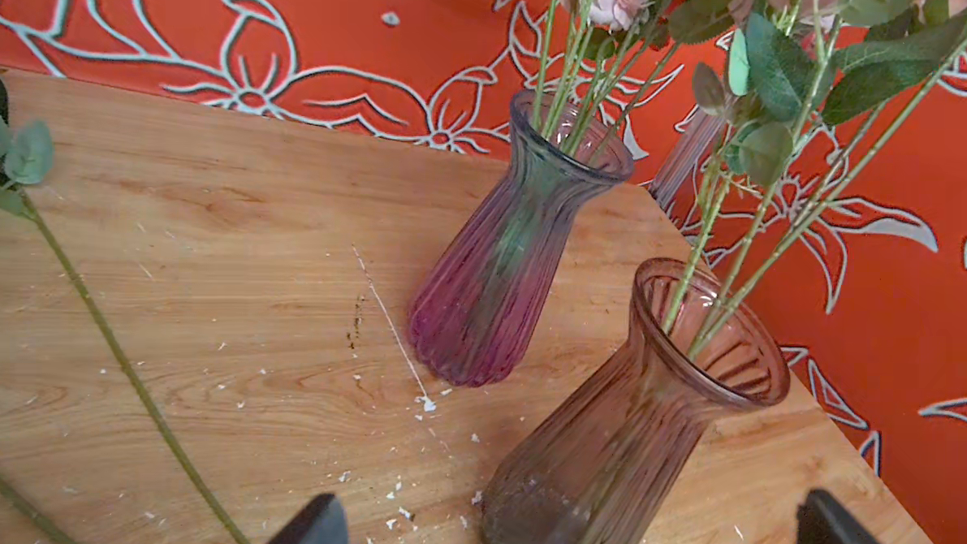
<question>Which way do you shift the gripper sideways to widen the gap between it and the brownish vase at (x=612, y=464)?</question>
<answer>Left.</answer>
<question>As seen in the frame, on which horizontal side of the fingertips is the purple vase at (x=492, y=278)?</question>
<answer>Left.</answer>
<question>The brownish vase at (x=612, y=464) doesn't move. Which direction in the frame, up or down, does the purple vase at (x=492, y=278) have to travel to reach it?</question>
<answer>Down.</answer>
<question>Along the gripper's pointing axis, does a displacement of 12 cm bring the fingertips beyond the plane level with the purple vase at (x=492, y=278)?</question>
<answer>No.</answer>
